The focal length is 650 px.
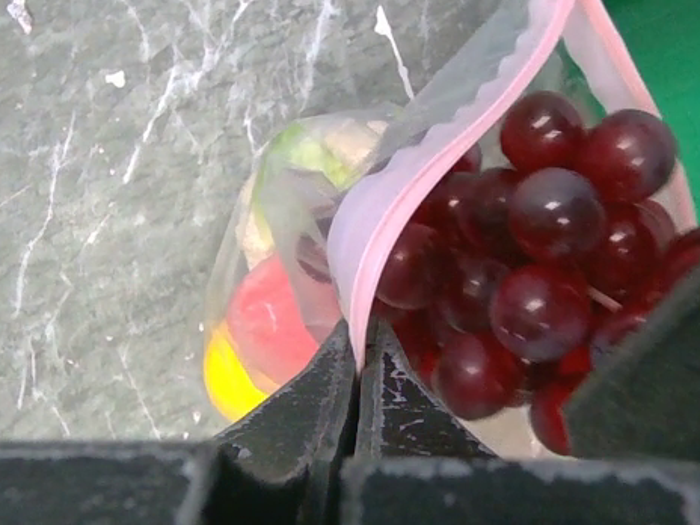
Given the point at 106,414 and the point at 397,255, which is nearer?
the point at 397,255

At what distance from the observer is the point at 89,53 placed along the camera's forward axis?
1.421ft

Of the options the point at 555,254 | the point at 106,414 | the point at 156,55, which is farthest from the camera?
the point at 156,55

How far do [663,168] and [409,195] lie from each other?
5.5 centimetres

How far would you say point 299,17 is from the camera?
0.437 metres

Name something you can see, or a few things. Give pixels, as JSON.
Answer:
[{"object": "yellow lemon", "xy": [225, 379]}, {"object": "red-orange fruit", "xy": [270, 319]}]

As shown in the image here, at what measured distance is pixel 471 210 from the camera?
0.153m

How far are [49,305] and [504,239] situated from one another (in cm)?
34.6

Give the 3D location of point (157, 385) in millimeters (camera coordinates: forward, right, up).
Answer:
(406, -116, -75)

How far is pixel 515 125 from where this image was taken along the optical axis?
14.8cm

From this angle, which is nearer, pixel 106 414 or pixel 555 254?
pixel 555 254

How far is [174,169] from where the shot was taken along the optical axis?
42.3 centimetres

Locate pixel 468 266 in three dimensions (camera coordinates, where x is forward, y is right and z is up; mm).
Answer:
(154, 28, -1)

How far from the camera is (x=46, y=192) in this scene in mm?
421

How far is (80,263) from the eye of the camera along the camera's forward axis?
41.6cm

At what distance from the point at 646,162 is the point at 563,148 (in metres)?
0.019

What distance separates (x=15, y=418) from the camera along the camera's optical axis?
0.404 meters

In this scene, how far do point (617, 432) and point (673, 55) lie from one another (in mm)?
391
